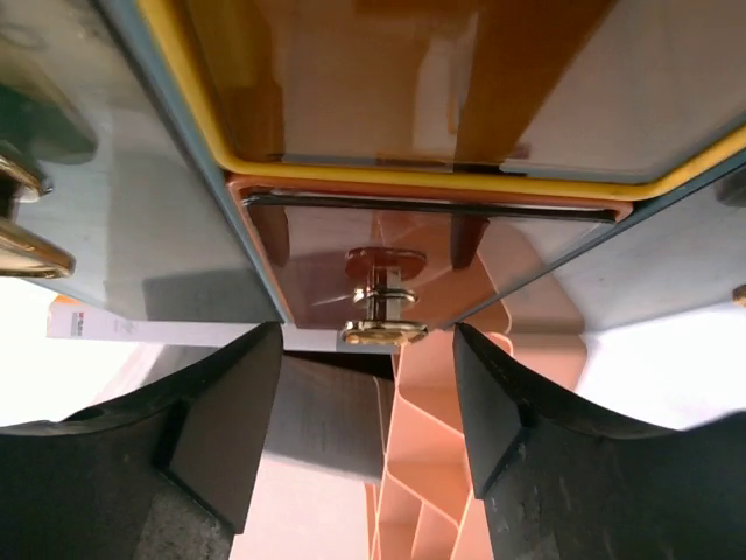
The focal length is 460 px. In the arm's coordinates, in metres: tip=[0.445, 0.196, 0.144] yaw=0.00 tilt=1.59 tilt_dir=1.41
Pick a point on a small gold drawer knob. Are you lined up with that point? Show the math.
Small gold drawer knob: at (382, 331)
Spot straight below the gripper: (369, 335)
Gap right in the image ≈ 0.002 m
Gap up in the image ≈ 0.000 m
Image right, in the arm's axes = (cos(yaw), sin(yaw)) = (cos(0.00), sin(0.00)) = (1.000, 0.000)
Image up, in the arm's axes = (-sin(yaw), cos(yaw)) = (0.000, 1.000)
Move = gap right × image right + gap up × image up = 0.002 × (1.000, 0.000) + 0.000 × (0.000, 1.000) = (0.002, 0.000) m
Goal = tip + move = (0.445, 0.196) + (0.002, 0.000) = (0.447, 0.196) m
Length of the move = √(0.002² + 0.000²) = 0.002 m
Lined up (within 0.02 m)? 0.002 < 0.02, so yes
